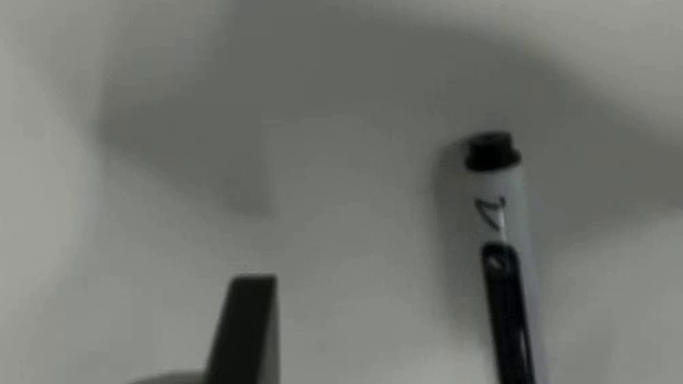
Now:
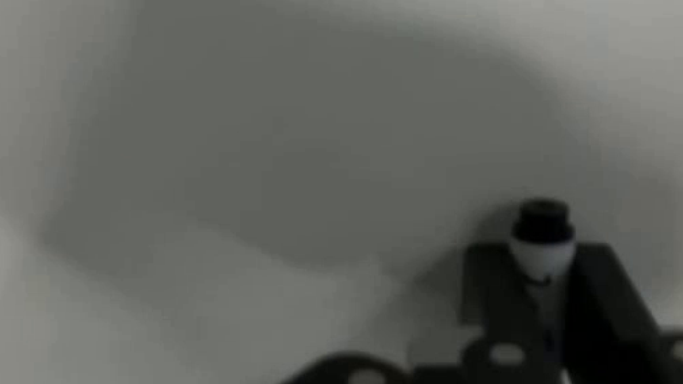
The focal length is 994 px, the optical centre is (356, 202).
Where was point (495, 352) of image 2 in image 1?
on the gripper
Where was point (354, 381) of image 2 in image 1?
on the gripper
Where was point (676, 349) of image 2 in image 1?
on the gripper
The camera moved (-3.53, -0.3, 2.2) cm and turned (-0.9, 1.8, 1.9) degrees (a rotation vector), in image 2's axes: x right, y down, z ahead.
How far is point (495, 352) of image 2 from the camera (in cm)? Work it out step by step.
Same point in image 1: it moves with the camera, so can't triangulate
Depth by eye ≈ 12.8 cm
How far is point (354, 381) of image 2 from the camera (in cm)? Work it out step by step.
Same point in image 1: it moves with the camera, so can't triangulate
Depth by eye ≈ 11.9 cm
